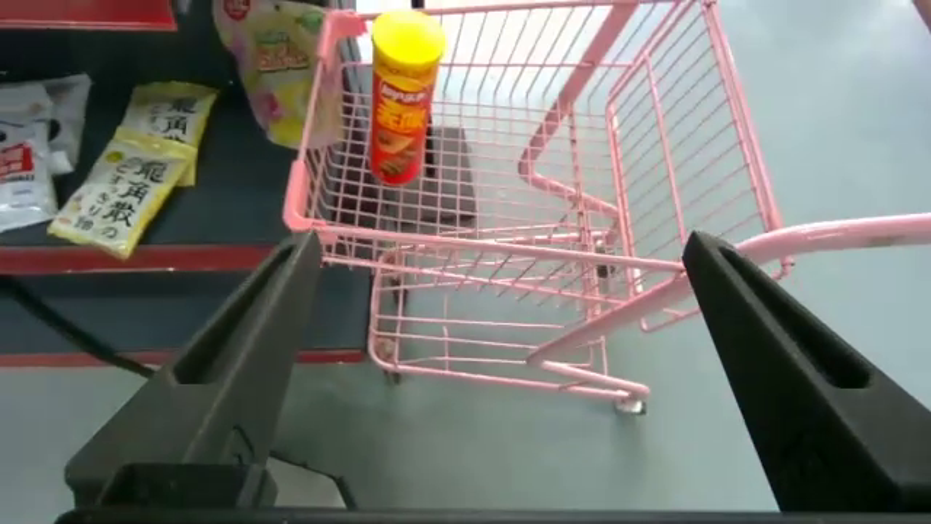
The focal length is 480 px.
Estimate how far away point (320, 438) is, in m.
1.046
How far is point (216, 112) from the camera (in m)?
0.762
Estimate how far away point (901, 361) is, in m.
1.205
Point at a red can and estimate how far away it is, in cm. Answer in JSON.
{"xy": [405, 95], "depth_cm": 47.0}
